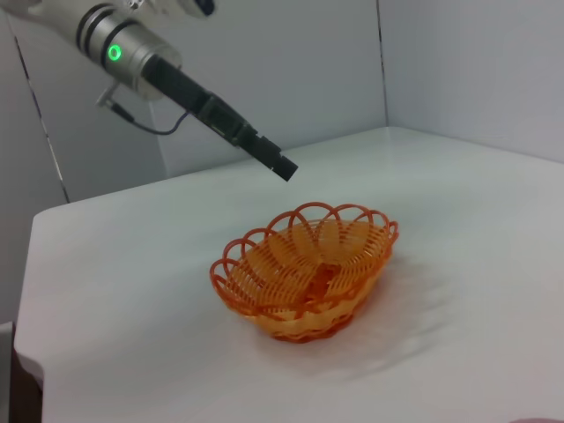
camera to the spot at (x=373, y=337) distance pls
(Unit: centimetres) 36.0 centimetres
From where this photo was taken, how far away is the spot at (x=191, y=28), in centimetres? 79.7 centimetres
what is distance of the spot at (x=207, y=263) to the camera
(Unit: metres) 0.517 metres
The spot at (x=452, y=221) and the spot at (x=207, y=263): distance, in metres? 0.240 metres
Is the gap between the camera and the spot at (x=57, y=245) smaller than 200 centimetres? yes
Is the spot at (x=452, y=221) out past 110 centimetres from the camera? no
